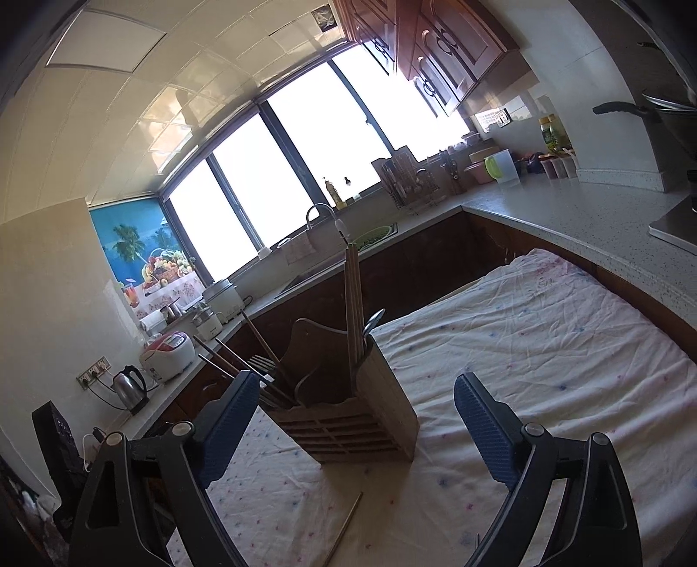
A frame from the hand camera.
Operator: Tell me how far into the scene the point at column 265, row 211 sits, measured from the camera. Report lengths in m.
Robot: 2.061 m from the camera.
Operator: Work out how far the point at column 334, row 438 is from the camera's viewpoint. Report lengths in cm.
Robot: The camera is 27.5 cm from the point at column 334, row 438.
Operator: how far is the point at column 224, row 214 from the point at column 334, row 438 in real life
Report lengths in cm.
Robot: Around 232.7 cm.
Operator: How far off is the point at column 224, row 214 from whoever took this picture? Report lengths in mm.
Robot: Close to 2095 mm.
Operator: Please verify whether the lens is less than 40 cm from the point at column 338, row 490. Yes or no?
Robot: Yes
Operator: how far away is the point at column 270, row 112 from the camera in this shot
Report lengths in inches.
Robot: Depth: 67.3 in.
